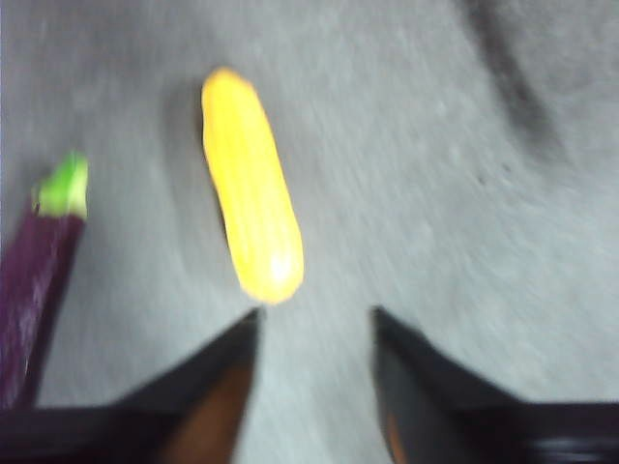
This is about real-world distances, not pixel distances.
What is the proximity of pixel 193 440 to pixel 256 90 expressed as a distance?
10.23 inches

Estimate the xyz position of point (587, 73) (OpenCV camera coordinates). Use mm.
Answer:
(224, -132, 365)

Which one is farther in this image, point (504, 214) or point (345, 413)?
point (504, 214)

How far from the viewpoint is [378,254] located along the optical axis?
31.6 centimetres

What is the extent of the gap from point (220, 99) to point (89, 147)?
0.287ft

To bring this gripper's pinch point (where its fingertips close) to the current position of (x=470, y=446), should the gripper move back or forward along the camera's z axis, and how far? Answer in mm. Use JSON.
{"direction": "back", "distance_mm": 65}

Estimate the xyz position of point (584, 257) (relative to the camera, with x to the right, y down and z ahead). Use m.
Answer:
(0.217, 0.020, 0.358)

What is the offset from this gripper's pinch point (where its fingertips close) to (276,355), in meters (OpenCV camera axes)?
(-0.027, 0.056, 0.162)

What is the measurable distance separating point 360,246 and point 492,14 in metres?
0.213

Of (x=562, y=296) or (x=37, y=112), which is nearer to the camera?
(x=37, y=112)

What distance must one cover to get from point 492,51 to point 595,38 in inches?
4.00

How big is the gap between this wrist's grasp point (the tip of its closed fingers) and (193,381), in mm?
51

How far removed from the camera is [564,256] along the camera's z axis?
0.353 meters

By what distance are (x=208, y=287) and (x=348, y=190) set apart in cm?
11.7

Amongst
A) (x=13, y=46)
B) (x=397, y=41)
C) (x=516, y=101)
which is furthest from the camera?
(x=516, y=101)

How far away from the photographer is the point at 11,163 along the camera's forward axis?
0.863ft

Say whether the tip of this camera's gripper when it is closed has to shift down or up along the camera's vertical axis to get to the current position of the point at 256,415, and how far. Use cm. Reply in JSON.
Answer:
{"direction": "down", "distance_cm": 9.3}

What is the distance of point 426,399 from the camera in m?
0.085

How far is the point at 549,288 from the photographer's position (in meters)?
0.349

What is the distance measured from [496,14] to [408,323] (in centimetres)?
25.0

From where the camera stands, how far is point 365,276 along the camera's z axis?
313 millimetres

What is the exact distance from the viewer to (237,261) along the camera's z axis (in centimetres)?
26.3

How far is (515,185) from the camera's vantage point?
34.5 centimetres

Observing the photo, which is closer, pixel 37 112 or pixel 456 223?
pixel 37 112

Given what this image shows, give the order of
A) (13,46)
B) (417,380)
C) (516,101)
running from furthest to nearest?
(516,101) → (13,46) → (417,380)

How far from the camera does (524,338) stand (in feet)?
1.118

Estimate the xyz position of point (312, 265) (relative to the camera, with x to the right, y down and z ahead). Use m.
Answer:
(-0.003, 0.023, 0.304)
